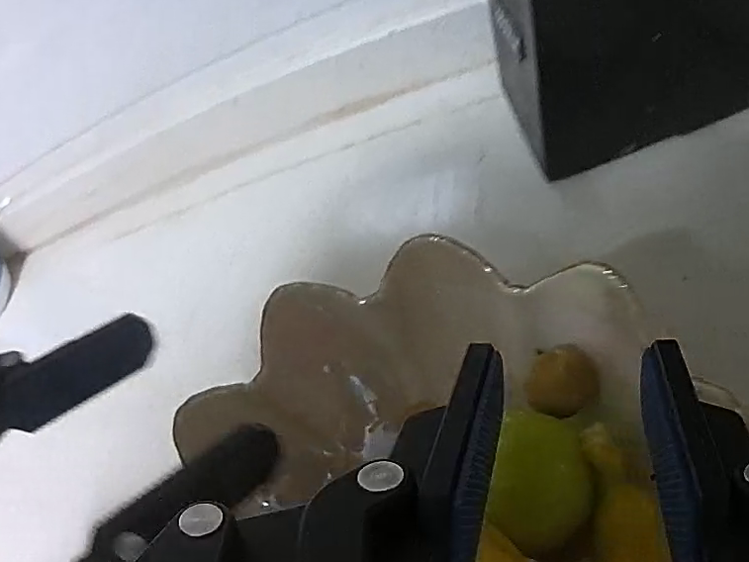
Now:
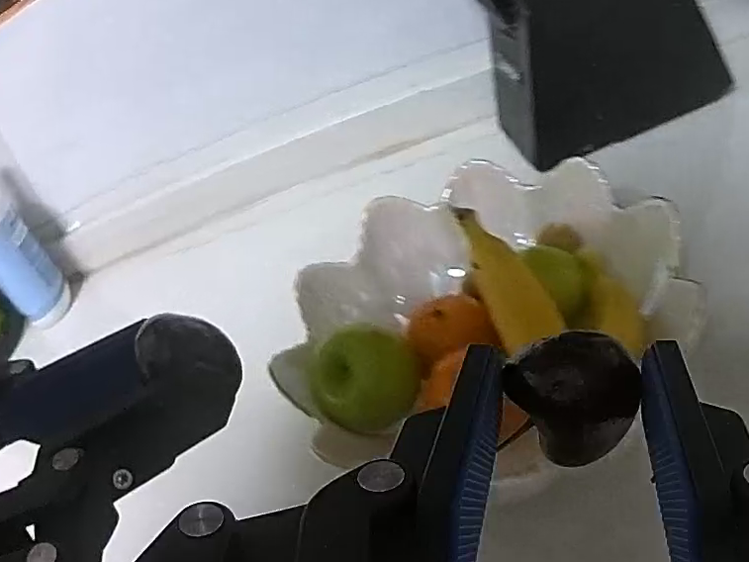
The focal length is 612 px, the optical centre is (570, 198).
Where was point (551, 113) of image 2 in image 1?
[568, 107]
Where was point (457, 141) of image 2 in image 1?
[441, 105]
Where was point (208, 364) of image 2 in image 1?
moved
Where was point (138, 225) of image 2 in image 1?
[69, 199]
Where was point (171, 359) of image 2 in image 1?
moved
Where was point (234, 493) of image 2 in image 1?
out of view
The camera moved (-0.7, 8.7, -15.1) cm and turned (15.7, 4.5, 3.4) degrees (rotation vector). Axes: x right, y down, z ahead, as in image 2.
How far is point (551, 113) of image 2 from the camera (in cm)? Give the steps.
In image 1: (568, 107)
Lens distortion: small
Corrected for the turn = (568, 107) rotated by (-15.7, -4.5, -3.4) degrees = (519, 277)
Disparity in y = 277 - 113 = 164 px
Pixels from centre = 277 - 198 = 79 px
Depth = (focal length * move down - pixels from centre * move ahead) / disparity = (612 * 8.7 - 79 * (-15.1)) / 164 = (5324.4 - (-1192.9)) / 164 = 6517.3 / 164 = 39.7 cm
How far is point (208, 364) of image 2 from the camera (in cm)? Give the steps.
In image 1: it moved, so can't triangulate
Estimated depth ≈ 12.4 cm
